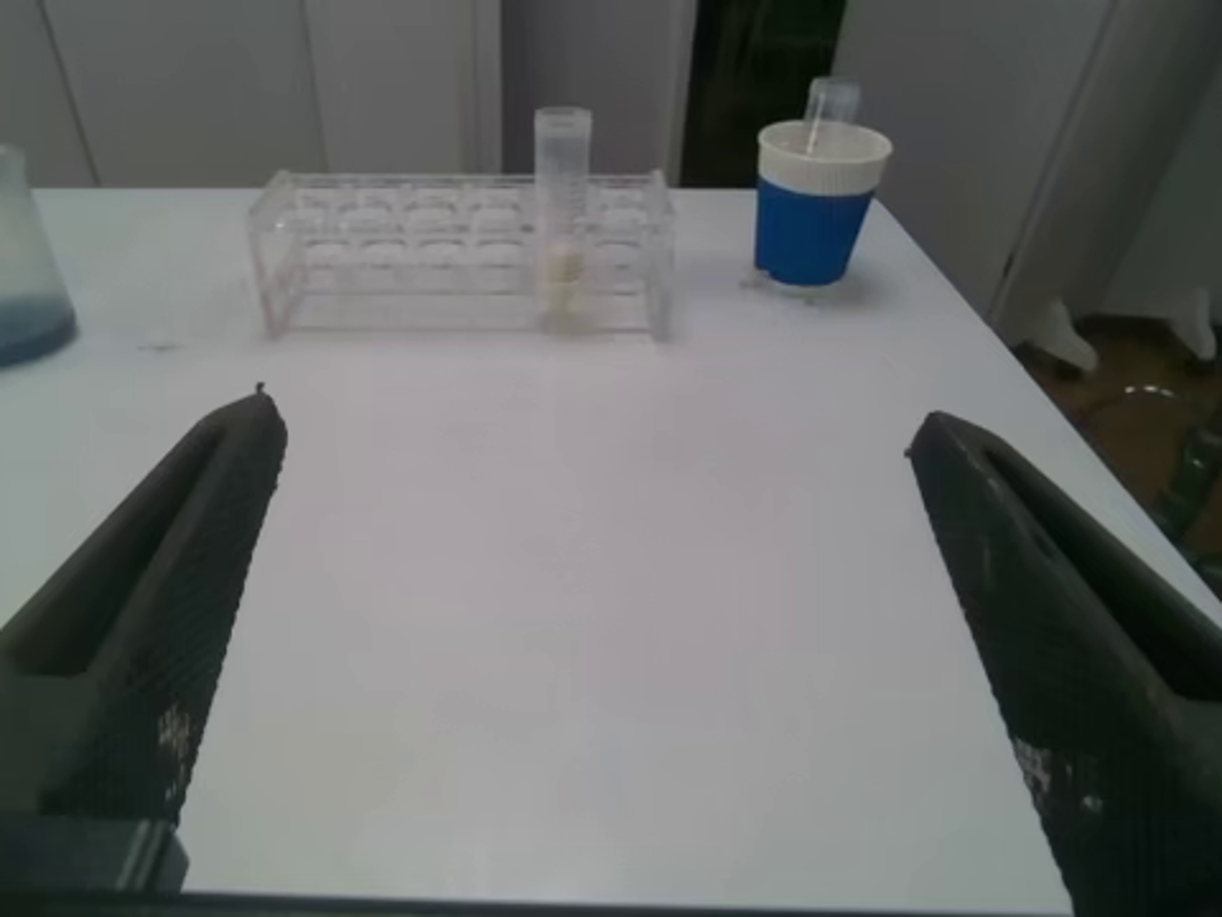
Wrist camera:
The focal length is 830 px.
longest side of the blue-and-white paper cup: 98 mm.
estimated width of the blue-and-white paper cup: 62 mm.
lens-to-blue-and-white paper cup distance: 473 mm.
